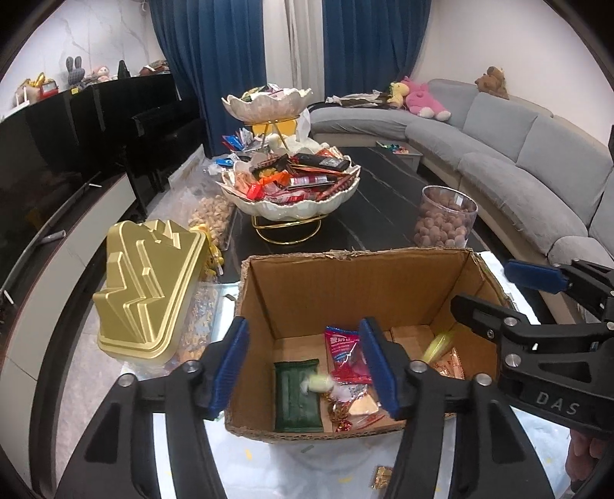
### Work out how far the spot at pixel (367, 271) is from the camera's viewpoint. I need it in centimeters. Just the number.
21.9

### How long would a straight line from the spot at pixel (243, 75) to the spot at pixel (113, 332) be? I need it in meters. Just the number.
2.472

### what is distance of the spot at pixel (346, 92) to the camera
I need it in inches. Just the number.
78.8

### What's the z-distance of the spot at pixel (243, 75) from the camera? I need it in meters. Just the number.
1.725

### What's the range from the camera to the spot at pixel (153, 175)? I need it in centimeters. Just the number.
157.1

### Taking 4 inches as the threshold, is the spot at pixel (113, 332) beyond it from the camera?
yep

